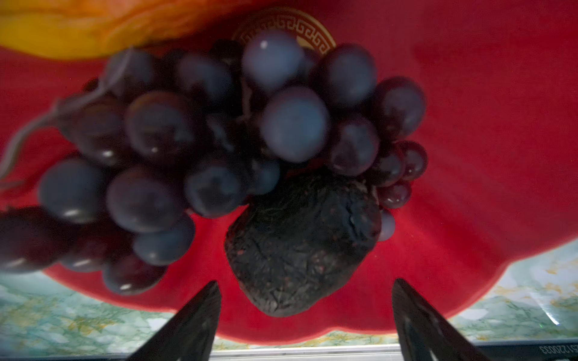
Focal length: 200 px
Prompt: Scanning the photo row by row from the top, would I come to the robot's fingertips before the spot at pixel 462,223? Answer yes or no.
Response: no

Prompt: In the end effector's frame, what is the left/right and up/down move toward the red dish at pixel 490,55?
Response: 0.077 m right, then 0.092 m up

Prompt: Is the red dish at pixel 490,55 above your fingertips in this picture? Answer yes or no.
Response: yes

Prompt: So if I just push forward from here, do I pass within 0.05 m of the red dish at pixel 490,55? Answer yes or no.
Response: no

